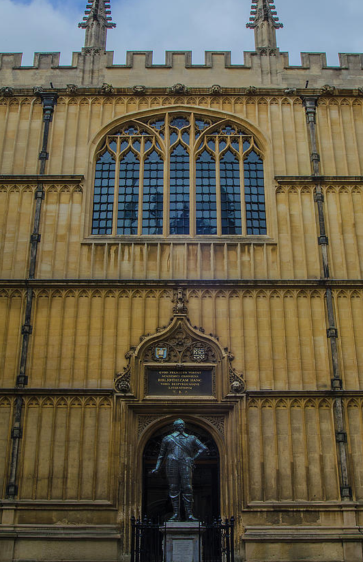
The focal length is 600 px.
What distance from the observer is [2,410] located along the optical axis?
584 inches

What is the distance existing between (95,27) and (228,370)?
38.0ft

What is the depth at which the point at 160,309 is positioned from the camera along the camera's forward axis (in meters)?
15.7

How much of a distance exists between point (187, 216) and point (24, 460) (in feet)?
25.1

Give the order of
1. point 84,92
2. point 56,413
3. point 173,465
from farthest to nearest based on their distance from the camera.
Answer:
1. point 84,92
2. point 56,413
3. point 173,465

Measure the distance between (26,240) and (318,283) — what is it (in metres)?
7.90

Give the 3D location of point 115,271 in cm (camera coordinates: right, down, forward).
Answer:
(-176, -26, 1612)

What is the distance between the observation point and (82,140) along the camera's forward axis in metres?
17.6

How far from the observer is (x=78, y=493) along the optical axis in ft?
46.6

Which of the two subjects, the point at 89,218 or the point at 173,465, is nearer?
the point at 173,465

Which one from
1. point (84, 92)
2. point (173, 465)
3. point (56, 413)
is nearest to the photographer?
point (173, 465)

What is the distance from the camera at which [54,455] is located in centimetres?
1446

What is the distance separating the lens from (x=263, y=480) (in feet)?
46.9

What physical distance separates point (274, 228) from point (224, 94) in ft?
15.2

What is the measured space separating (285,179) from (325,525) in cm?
901

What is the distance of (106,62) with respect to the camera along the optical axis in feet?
61.0

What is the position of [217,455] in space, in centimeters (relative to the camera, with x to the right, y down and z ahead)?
(87, 425, 1482)

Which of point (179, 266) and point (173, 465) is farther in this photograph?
point (179, 266)

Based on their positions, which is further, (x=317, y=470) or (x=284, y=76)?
(x=284, y=76)

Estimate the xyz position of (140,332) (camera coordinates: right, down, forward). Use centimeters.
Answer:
(-106, 132, 1549)

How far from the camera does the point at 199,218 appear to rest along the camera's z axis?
55.6ft

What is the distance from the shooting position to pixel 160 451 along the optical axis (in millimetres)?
12435

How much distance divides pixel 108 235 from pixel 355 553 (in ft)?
32.4
